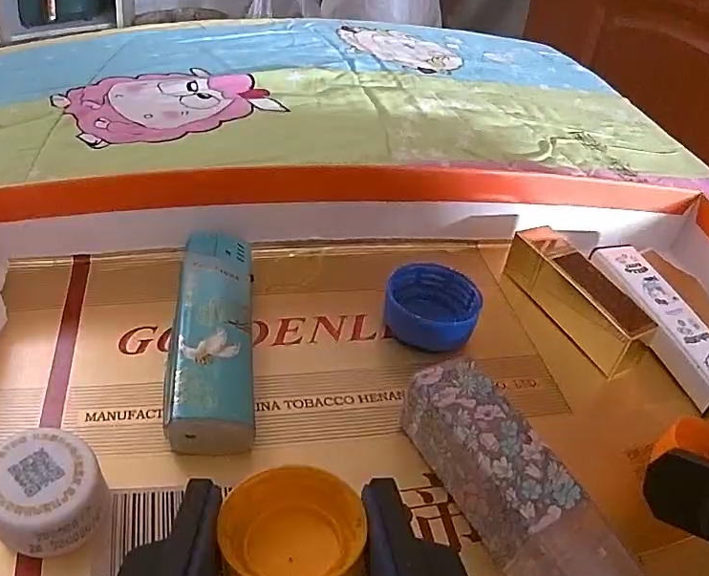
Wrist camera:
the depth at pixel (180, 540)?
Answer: Around 9.2 cm.
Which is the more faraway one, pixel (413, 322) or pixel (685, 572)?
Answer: My answer is pixel (413, 322).
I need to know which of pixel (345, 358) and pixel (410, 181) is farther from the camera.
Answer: Pixel (410, 181) is the more distant one.
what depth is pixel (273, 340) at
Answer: Approximately 17.3 cm.
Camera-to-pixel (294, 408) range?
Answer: Looks like 15.2 cm.
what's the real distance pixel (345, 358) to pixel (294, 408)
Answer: About 2.5 cm.
